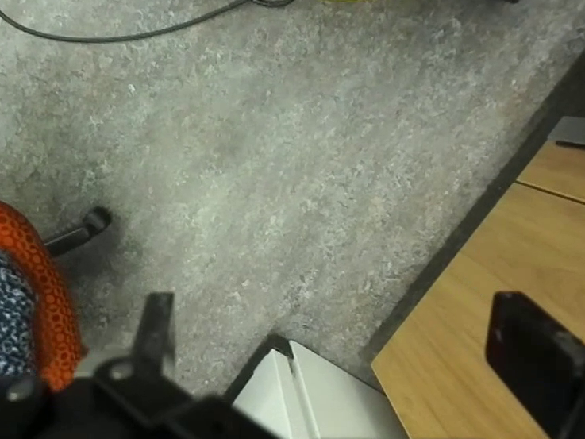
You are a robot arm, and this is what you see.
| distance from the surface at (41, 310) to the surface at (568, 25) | 113 centimeters |
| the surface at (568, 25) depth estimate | 125 centimeters |
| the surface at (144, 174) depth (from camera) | 122 centimeters |
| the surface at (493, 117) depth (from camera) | 128 centimeters |
